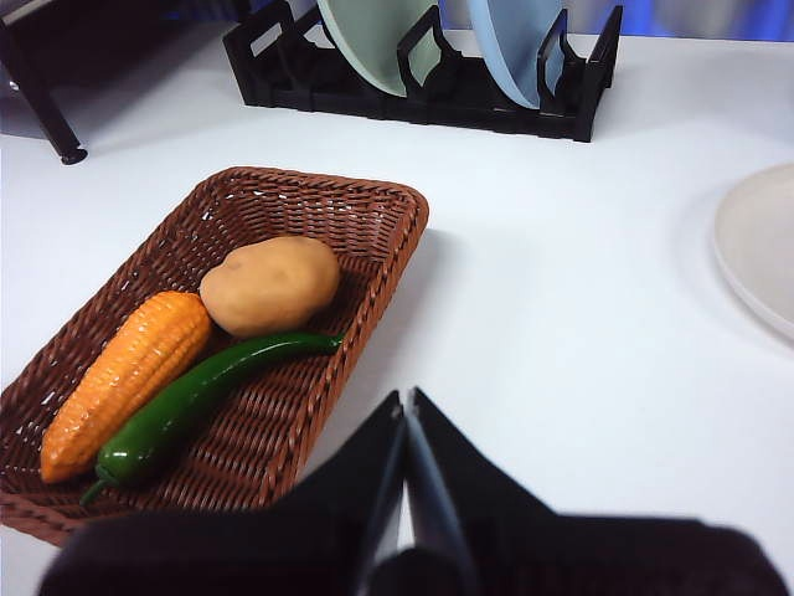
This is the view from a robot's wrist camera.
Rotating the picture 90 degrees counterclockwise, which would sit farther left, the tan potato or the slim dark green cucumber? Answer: the tan potato
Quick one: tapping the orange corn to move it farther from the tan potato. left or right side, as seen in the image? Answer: right
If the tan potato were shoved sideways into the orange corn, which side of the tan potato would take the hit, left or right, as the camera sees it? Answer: left
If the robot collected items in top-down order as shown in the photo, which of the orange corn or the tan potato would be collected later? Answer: the orange corn
